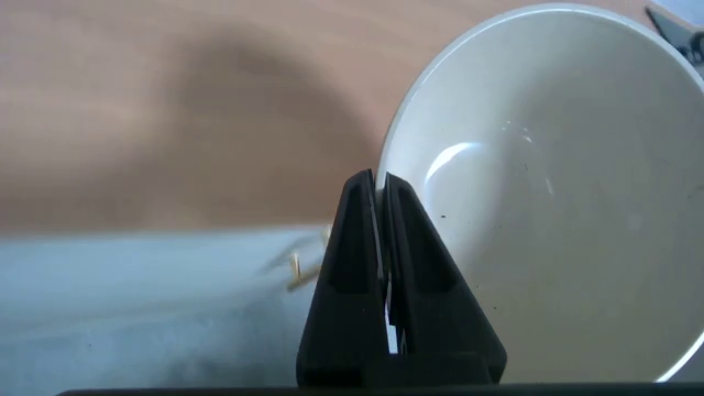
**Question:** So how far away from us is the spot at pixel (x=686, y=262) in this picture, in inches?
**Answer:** 6

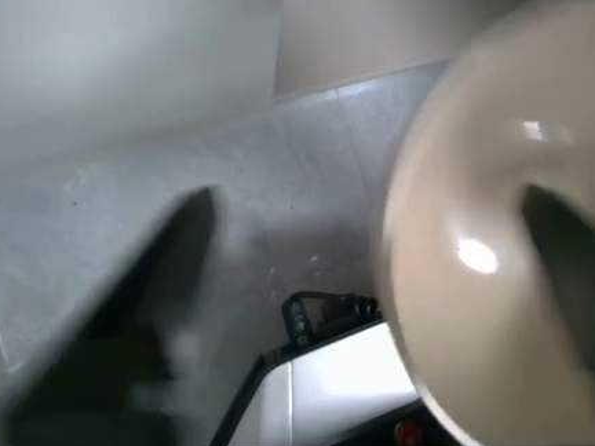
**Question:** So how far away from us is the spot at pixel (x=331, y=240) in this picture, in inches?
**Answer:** 27

